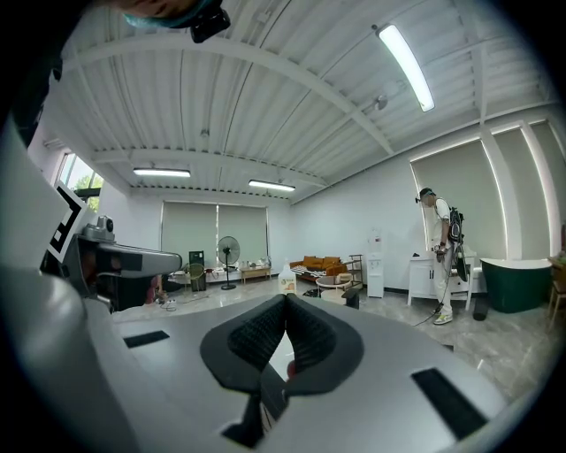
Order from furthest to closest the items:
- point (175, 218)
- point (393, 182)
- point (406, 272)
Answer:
point (175, 218) > point (393, 182) > point (406, 272)

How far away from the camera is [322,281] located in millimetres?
2390

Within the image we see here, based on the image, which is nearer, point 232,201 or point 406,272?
point 406,272

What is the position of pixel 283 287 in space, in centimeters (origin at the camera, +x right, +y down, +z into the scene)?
(-2.0, 32.2, 70.7)

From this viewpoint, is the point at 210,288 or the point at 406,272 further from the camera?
the point at 210,288

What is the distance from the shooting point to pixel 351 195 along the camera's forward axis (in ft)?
10.323

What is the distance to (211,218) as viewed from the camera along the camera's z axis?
12.990 ft

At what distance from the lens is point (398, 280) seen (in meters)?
2.110

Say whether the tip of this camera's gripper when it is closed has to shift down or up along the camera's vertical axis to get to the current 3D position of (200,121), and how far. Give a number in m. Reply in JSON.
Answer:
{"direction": "up", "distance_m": 1.627}

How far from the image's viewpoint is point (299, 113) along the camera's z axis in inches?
61.44

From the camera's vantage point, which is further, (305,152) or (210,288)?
(210,288)

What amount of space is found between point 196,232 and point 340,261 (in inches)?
167.84

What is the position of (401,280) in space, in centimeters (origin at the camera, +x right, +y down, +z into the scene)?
(224.5, 101.6, 204.8)

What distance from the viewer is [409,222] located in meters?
2.020

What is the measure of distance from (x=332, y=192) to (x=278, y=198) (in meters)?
2.181

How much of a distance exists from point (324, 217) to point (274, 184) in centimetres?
176.7

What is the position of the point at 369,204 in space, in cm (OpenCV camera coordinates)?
(187.0, -55.2, 275.4)

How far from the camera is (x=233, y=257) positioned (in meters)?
3.759

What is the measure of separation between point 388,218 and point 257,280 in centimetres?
402.9

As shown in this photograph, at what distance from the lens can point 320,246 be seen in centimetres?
399.0

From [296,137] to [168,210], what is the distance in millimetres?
4207

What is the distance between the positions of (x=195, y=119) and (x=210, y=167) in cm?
140.5

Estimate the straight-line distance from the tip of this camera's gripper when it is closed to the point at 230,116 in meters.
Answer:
2.271

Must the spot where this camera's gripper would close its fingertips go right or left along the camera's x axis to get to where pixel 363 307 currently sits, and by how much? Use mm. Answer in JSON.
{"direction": "right", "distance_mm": 1287}

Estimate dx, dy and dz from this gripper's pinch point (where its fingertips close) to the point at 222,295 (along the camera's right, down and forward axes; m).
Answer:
(-1.552, 1.540, 2.750)

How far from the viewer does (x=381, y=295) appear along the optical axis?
2.081 meters

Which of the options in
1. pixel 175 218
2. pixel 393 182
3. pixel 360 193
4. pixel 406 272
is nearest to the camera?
pixel 406 272
